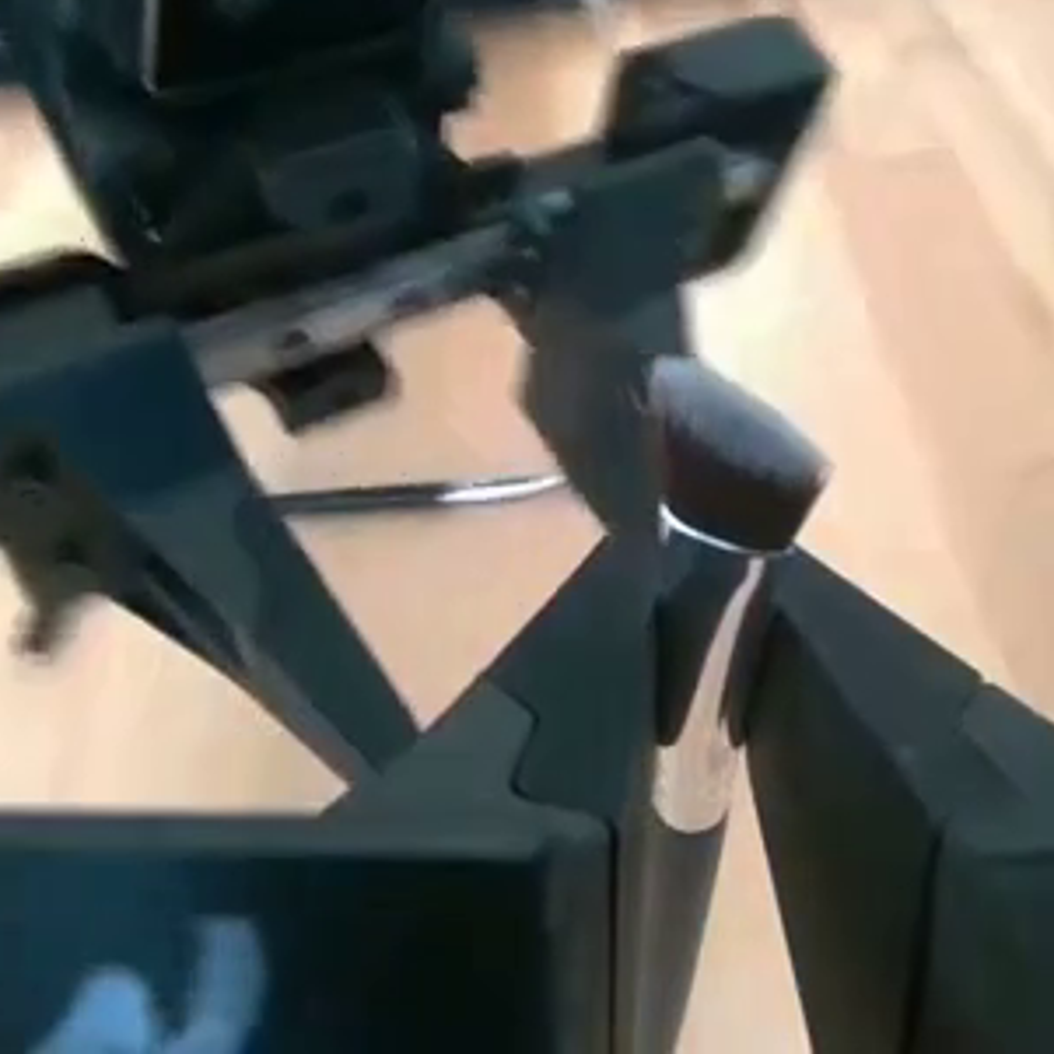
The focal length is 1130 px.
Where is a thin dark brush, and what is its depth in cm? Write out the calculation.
Location: (744, 463)
Endpoints: (657, 421), (805, 514)
Size in pixels = √((805 - 657)² + (514 - 421)²) = 175 px
Physical size ≈ 1.4 cm
Depth = focal length · physical size / size in pixels = 1130 · 1.4 / 175 = 9.0 cm
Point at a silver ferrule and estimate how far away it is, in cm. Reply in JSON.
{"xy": [712, 614], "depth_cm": 9.4}
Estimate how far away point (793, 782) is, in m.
0.084
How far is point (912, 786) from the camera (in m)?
0.062
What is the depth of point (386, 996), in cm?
3.4
